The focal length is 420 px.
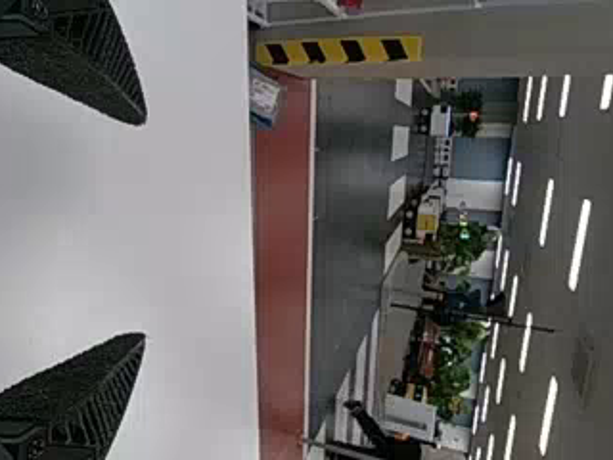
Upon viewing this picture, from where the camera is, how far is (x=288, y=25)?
1.933m

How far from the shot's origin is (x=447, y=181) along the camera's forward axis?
38.456ft

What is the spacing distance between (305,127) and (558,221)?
5996 mm

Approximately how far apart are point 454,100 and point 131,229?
12.156m

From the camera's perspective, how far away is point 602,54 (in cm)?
167.6

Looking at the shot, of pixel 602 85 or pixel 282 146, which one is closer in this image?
pixel 282 146

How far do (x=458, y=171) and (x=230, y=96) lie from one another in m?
12.188

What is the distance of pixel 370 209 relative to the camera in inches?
203.49

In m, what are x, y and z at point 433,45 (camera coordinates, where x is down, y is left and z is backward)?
(-0.794, -0.547, -1.764)

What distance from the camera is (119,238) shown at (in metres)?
0.272

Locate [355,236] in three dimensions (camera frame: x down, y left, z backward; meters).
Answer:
(0.072, -0.529, -4.489)

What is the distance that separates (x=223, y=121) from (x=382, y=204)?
5554 mm

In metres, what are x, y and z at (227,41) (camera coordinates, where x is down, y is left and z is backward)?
(-0.167, 0.070, -0.365)

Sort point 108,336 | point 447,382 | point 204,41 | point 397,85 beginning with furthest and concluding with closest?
point 447,382
point 397,85
point 204,41
point 108,336

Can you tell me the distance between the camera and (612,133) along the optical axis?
16.244 ft

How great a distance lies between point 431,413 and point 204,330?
772.8cm

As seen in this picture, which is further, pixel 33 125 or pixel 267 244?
pixel 267 244

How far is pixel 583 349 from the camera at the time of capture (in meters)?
4.965

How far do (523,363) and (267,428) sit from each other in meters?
6.850

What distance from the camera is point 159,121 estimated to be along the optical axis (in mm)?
297

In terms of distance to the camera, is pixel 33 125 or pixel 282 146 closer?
pixel 33 125

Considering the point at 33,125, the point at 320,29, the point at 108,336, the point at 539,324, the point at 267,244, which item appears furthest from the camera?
the point at 539,324

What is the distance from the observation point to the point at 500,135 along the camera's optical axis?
11.070 m
